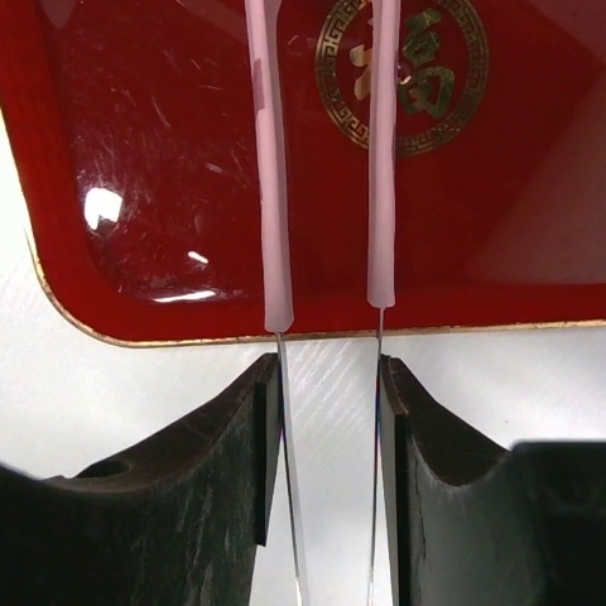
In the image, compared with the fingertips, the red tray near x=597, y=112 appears higher.
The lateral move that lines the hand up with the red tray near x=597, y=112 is 8.7 cm right.
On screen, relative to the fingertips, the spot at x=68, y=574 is lower.
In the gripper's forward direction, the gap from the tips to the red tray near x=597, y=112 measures 8.5 cm.
